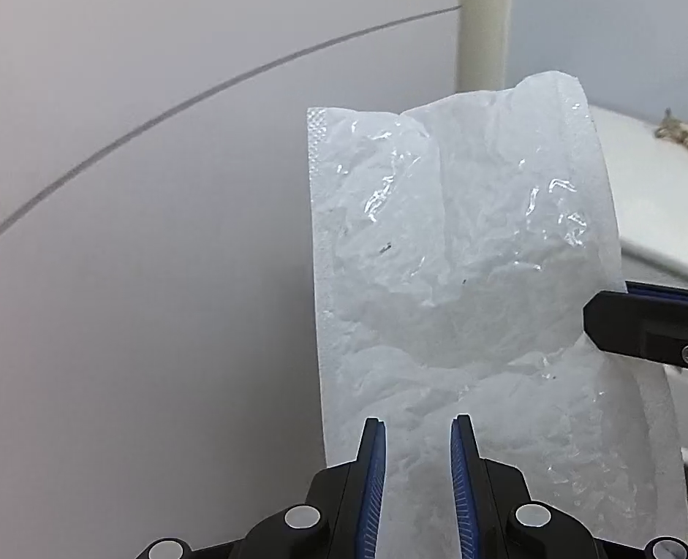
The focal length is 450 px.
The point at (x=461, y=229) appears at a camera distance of 17.3 cm.
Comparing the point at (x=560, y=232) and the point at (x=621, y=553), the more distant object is the point at (x=560, y=232).
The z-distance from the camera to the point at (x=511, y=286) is 16.2 cm.
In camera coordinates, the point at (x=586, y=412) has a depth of 13.9 cm.
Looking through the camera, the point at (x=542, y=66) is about 55.6 cm away.
